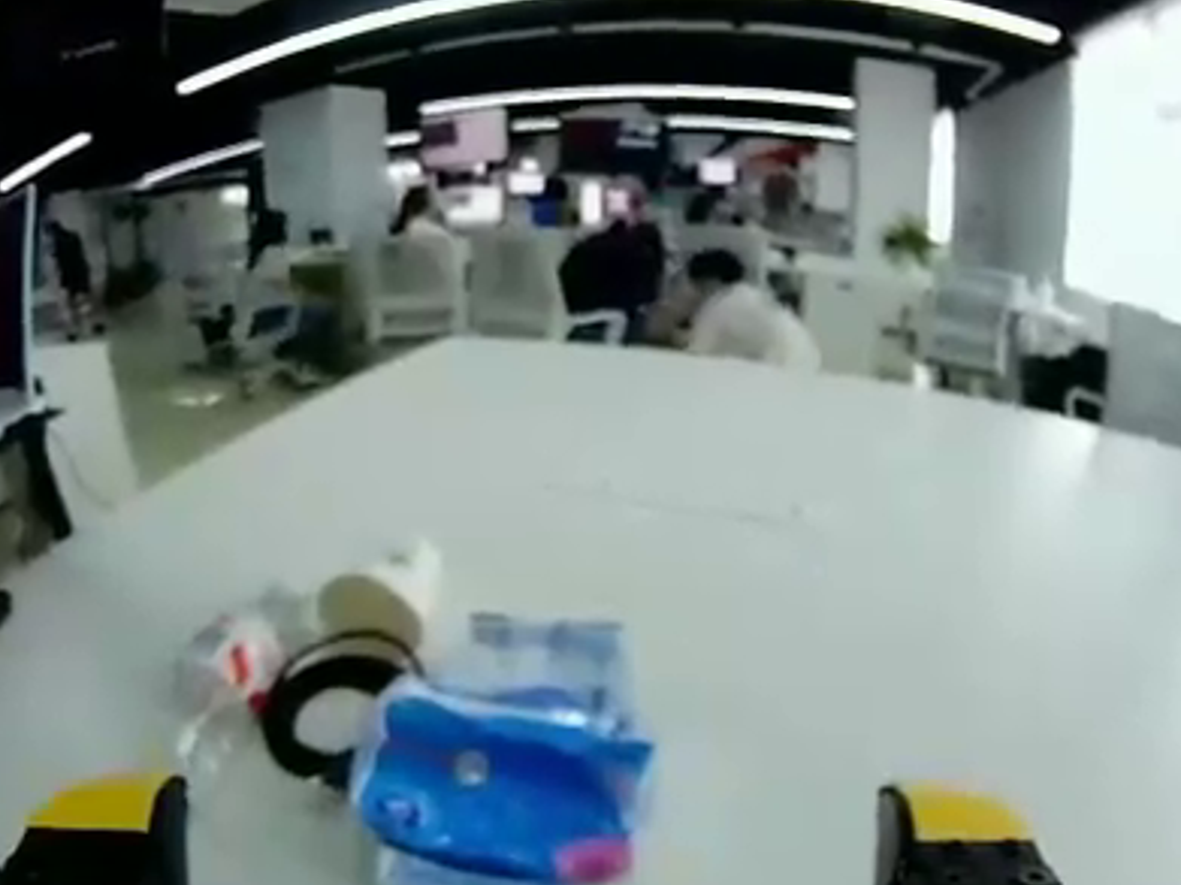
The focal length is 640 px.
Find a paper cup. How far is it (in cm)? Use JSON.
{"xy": [385, 599], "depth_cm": 39.7}
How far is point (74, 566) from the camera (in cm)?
53.2
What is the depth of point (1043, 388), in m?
1.869
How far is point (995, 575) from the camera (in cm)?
46.7
